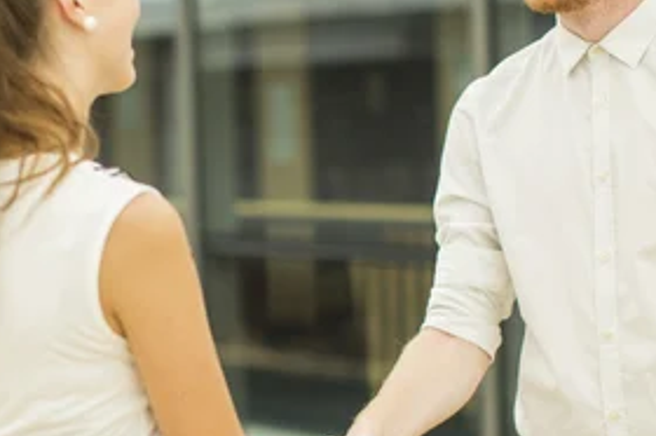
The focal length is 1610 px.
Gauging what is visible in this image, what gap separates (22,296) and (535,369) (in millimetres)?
870

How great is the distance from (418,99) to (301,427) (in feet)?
4.67

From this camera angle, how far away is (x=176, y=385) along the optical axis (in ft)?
5.03

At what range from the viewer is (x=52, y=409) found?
4.99 feet

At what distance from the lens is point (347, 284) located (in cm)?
596

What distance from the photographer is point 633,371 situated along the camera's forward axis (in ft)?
6.82

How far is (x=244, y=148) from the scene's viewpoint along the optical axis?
21.0ft

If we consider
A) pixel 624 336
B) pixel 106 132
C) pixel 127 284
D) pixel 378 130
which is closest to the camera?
pixel 127 284

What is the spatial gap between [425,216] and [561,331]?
362cm

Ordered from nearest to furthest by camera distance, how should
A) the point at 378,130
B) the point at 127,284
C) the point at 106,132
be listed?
the point at 127,284 < the point at 378,130 < the point at 106,132

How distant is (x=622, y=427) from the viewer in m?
2.07

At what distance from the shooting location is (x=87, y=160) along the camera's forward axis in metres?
1.56

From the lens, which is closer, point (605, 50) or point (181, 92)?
point (605, 50)

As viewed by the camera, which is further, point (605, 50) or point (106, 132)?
point (106, 132)

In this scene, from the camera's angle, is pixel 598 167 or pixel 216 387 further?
pixel 598 167

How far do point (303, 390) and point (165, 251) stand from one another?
4842 mm

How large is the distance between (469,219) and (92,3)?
34.2 inches

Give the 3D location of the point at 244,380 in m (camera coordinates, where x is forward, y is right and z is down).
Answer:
(6.52, -0.34, 0.66)

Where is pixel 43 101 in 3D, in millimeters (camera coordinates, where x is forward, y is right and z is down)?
(1531, -273, -112)

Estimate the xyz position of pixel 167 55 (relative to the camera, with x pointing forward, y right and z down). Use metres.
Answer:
(6.62, -0.66, -0.67)

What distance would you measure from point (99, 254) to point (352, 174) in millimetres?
4512

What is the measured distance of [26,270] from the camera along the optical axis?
1507mm

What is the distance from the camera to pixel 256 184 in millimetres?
6344
